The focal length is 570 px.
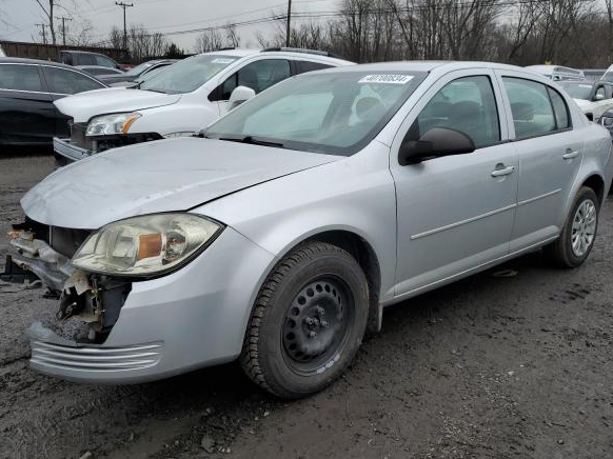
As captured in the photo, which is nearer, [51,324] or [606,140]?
[51,324]

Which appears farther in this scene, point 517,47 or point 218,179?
point 517,47

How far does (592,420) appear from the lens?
8.96 feet

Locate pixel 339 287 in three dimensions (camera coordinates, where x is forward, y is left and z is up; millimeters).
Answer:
(2957, -172, -303)

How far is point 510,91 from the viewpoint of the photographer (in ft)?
13.4

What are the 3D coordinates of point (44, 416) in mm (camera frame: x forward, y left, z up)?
(2727, 1236, -883)

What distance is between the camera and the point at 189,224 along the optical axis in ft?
7.95

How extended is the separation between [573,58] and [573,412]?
47.9m

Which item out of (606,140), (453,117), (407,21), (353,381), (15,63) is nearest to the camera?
(353,381)

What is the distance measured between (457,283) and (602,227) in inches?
112

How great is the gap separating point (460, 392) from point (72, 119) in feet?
18.8

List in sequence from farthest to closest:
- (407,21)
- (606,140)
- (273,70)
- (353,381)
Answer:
(407,21) > (273,70) > (606,140) > (353,381)

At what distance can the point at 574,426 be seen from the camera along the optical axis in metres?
2.68

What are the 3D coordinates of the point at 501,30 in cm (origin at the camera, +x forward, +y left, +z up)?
(4603, -1592, 1626)

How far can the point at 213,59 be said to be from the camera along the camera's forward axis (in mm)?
7535

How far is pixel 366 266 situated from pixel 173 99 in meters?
4.37

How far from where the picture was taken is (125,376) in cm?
232

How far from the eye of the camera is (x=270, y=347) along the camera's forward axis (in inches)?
103

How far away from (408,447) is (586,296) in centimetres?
253

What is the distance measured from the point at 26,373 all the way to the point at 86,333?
3.15 ft

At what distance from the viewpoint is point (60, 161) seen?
21.5ft

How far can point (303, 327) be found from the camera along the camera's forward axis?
2.81 m

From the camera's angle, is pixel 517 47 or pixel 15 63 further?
pixel 517 47
